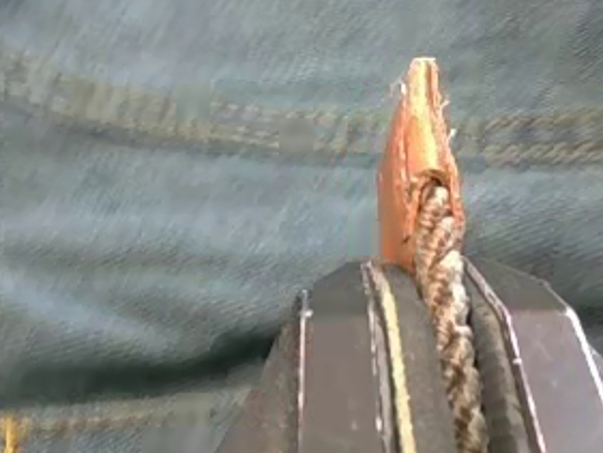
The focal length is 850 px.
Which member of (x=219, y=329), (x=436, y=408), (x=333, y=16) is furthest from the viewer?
(x=333, y=16)

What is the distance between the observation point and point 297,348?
72 mm

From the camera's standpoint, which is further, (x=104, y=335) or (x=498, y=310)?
(x=104, y=335)

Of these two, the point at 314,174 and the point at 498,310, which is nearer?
the point at 498,310

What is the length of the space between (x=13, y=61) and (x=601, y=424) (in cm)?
16.4

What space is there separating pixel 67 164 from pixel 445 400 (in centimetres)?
13.7

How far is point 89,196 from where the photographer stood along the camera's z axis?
18.0 cm

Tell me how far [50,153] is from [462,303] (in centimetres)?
13.3

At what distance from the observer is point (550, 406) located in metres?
0.06

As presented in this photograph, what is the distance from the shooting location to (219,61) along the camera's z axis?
0.641 ft

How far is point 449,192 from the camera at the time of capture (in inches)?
3.28

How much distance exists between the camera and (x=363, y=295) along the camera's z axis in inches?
3.02

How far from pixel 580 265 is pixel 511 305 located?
0.257 feet

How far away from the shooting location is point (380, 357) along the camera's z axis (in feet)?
0.23

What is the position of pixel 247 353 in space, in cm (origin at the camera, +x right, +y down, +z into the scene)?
(-1.0, 2.3, 15.3)

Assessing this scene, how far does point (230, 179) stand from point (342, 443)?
0.12 meters

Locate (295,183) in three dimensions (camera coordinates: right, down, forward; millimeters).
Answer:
(-1, -9, 175)

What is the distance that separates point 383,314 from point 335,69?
0.407 feet

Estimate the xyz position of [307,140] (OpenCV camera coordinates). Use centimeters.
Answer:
(0.1, -1.8, 18.1)

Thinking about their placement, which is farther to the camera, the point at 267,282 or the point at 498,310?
the point at 267,282

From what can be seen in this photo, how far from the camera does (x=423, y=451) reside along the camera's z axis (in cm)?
6.2

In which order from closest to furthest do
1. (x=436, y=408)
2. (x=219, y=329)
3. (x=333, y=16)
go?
1. (x=436, y=408)
2. (x=219, y=329)
3. (x=333, y=16)

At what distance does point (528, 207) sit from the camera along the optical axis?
15.5 centimetres
